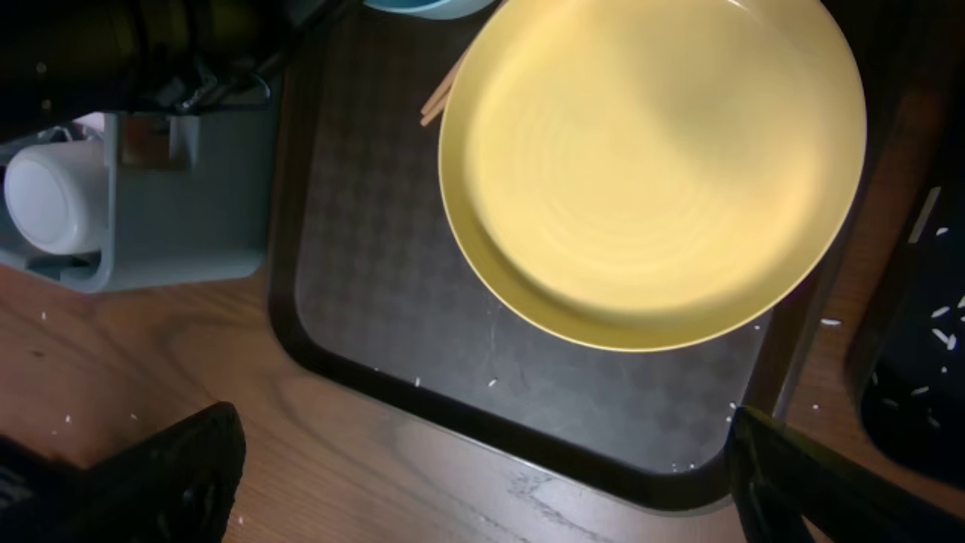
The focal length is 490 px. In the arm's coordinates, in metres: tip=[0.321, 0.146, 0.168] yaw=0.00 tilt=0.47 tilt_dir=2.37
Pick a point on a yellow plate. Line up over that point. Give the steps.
Yellow plate: at (652, 145)
Spot straight below the gripper: (591, 305)
Gap right in the picture ≈ 0.026 m
Gap up in the picture ≈ 0.080 m
Picture right, in the arm's axes = (cos(yaw), sin(yaw)) = (cos(0.00), sin(0.00)) = (1.000, 0.000)
Picture up, in the arm's axes = (-sin(yaw), cos(yaw)) = (0.000, 1.000)
Move = gap right × picture right + gap up × picture up = 0.026 × (1.000, 0.000) + 0.080 × (0.000, 1.000) = (0.026, 0.080) m
New position = tip + move = (0.321, 0.146) + (0.026, 0.080) = (0.347, 0.226) m
Length of the move = √(0.026² + 0.080²) = 0.084 m
Lined up before moving (within 0.02 m)? 0.084 ≥ 0.02, so no
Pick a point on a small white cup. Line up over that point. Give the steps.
Small white cup: at (55, 181)
Spot straight below the gripper: (591, 305)
Gap right in the picture ≈ -0.250 m
Gap up in the picture ≈ 0.061 m
Picture right, in the arm's axes = (cos(yaw), sin(yaw)) = (cos(0.00), sin(0.00)) = (1.000, 0.000)
Picture up, in the arm's axes = (-sin(yaw), cos(yaw)) = (0.000, 1.000)
Move = gap right × picture right + gap up × picture up = -0.250 × (1.000, 0.000) + 0.061 × (0.000, 1.000) = (-0.250, 0.061) m
New position = tip + move = (0.321, 0.146) + (-0.250, 0.061) = (0.071, 0.207) m
Length of the move = √((-0.250)² + 0.061²) = 0.257 m
Lined up before moving (within 0.02 m)? 0.257 ≥ 0.02, so no
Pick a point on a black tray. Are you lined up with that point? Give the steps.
Black tray: at (389, 322)
Spot straight below the gripper: (591, 305)
Gap right in the picture ≈ -0.123 m
Gap up in the picture ≈ -0.020 m
Picture right, in the arm's axes = (cos(yaw), sin(yaw)) = (cos(0.00), sin(0.00)) = (1.000, 0.000)
Picture up, in the arm's axes = (-sin(yaw), cos(yaw)) = (0.000, 1.000)
Move = gap right × picture right + gap up × picture up = -0.123 × (1.000, 0.000) + (-0.020) × (0.000, 1.000) = (-0.123, -0.020) m
New position = tip + move = (0.321, 0.146) + (-0.123, -0.020) = (0.198, 0.126) m
Length of the move = √((-0.123)² + (-0.020)²) = 0.125 m
Lined up (within 0.02 m)? 0.125 ≥ 0.02, so no
